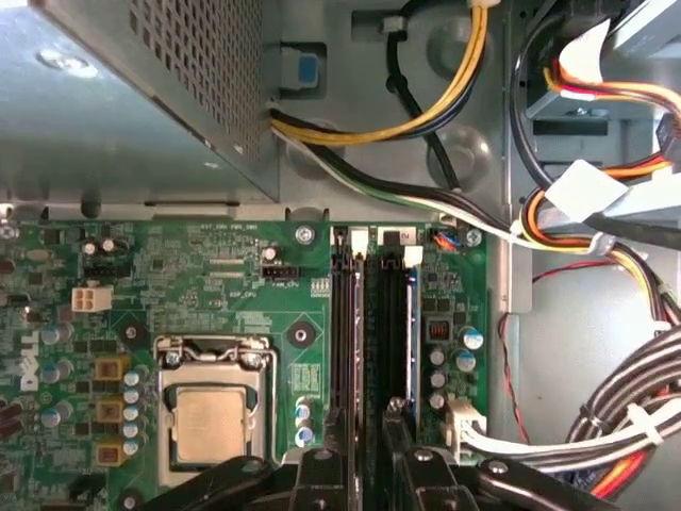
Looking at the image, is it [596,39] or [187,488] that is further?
[596,39]

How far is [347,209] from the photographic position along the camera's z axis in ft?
0.640

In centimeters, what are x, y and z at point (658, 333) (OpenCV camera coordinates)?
(10.8, 2.5, 14.1)

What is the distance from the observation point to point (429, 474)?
101 millimetres

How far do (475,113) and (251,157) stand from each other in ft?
0.367

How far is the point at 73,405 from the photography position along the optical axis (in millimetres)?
187

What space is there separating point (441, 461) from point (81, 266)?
17.0cm

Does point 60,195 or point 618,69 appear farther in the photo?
point 60,195

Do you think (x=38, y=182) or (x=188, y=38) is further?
(x=38, y=182)

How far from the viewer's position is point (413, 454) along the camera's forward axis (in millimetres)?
115

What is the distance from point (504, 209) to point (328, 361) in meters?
0.105

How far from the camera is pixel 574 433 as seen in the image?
0.141 meters

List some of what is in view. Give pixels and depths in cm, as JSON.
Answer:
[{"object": "processor socket", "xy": [212, 416], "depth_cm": 18.0}, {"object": "green motherboard", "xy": [246, 266], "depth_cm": 18.6}]

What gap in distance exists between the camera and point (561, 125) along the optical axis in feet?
0.617

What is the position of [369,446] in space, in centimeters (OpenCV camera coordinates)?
(1.2, 7.5, 17.0)

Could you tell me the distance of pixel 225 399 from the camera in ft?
0.590

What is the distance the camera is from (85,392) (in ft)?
0.611

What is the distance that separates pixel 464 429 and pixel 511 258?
0.078 metres
